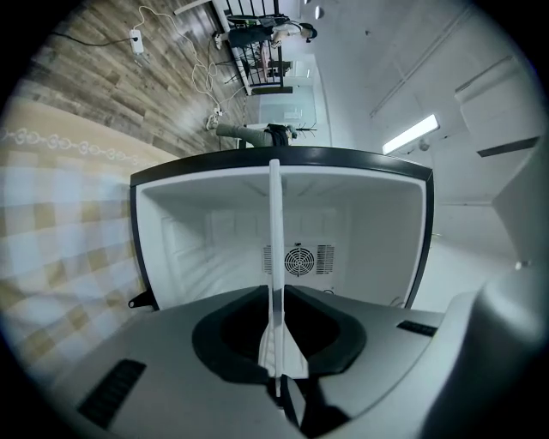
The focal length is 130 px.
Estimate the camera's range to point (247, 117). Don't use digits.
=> Two hundred seventy-three centimetres
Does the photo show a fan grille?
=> Yes
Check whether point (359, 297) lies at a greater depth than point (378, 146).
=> No
